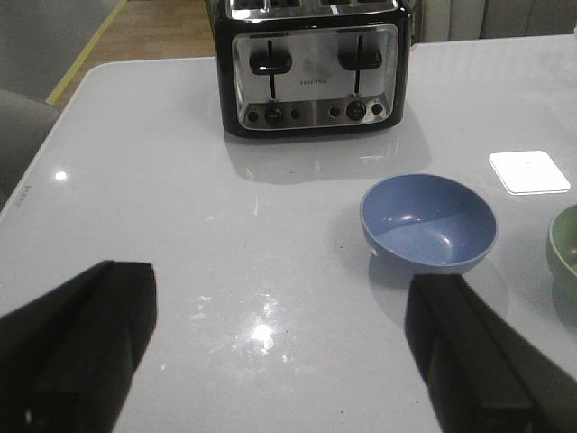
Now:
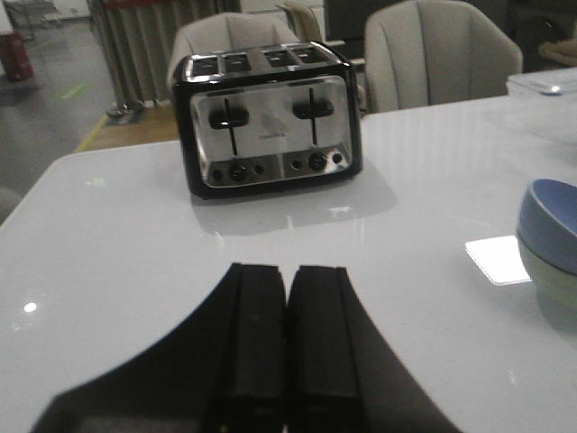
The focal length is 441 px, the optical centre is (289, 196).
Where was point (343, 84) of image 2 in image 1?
[396, 33]
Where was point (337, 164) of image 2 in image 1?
[376, 115]
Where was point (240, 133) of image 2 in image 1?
[280, 77]
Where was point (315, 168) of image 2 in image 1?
[352, 117]
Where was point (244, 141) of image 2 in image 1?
[284, 85]
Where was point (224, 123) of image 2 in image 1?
[266, 68]
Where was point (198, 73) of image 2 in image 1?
[242, 4]
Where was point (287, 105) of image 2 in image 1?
[332, 51]
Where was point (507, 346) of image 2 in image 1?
hidden
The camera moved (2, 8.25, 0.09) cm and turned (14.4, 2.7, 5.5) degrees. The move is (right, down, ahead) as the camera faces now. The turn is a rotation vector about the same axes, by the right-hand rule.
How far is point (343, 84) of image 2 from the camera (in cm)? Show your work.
Match in image 1: (396, 33)
Lens distortion: small
Corrected for the turn = (396, 33) rotated by (-14.4, -2.7, -5.5) degrees = (359, 144)
Disparity in y = 144 - 84 = 60 px
Pixels from centre = 144 - 196 = -52 px
Depth = (focal length · move down - pixels from centre · move ahead) / disparity = (441 · 8.25 - (-52) · 0.09) / 60 = (3638.25 - (-4.68)) / 60 = 3642.93 / 60 = 60.7 cm
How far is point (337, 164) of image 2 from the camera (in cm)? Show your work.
Match in image 1: (376, 115)
Lens distortion: small
Corrected for the turn = (376, 115) rotated by (-14.4, -2.7, -5.5) degrees = (351, 220)
Disparity in y = 220 - 164 = 56 px
Pixels from centre = 220 - 196 = 24 px
Depth = (focal length · move down - pixels from centre · move ahead) / disparity = (441 · 8.25 - 24 · 0.09) / 56 = (3638.25 - 2.16) / 56 = 3636.09 / 56 = 64.9 cm
